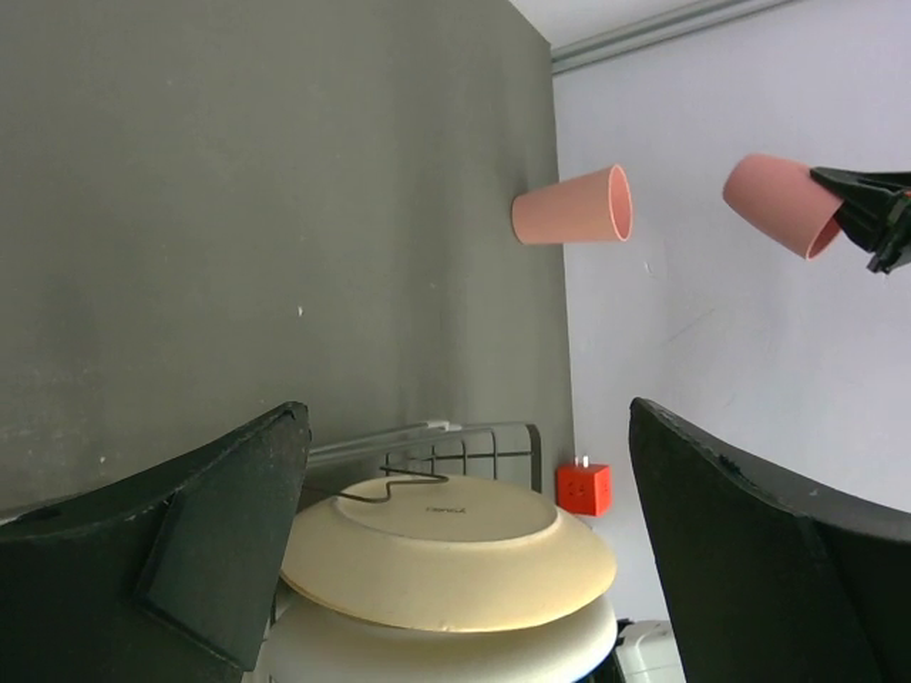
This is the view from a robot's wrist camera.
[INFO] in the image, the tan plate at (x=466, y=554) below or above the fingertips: below
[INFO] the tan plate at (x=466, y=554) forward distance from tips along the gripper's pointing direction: 14 mm
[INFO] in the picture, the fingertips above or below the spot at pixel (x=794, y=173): below
